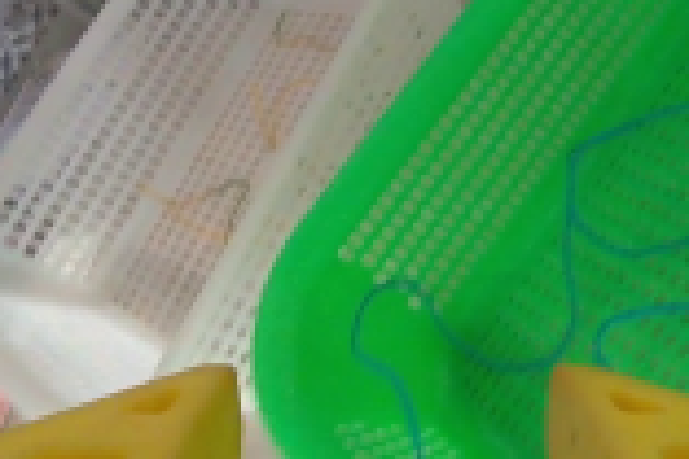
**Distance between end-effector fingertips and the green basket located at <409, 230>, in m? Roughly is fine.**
0.24 m.

